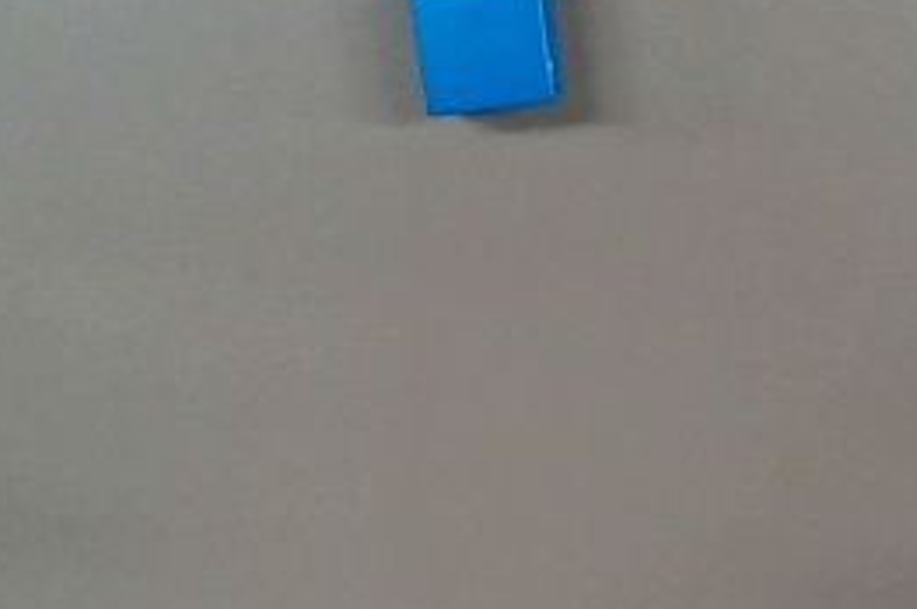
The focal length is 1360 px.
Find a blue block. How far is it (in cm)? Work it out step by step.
Location: (484, 22)
Endpoints: (416, 51), (555, 34)
Apparent size = √((555 - 416)² + (51 - 34)²) = 140 px
Real size ≈ 5.3 cm
Depth = focal length × real size / apparent size = 1360 × 5.3 / 140 = 51.5 cm
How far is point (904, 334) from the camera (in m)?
0.59
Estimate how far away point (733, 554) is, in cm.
62.2
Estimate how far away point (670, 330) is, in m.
0.59
